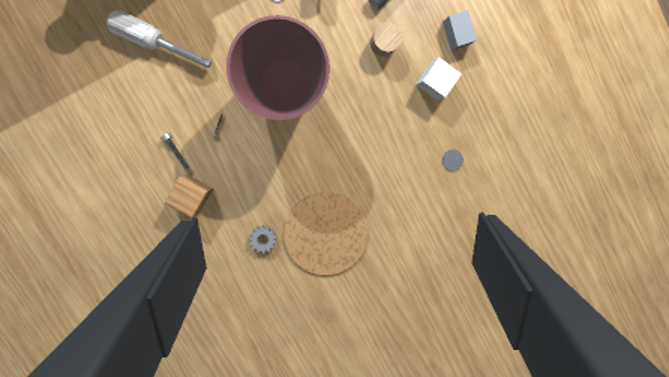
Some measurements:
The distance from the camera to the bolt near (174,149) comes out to 462 mm.
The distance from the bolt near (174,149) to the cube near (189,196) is 59 mm.
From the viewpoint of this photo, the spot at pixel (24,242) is 470 mm away.
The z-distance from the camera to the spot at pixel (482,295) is 511 mm.
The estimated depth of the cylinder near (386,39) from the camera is 444 mm.
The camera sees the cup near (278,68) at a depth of 463 mm.
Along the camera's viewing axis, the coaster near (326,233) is 486 mm out.
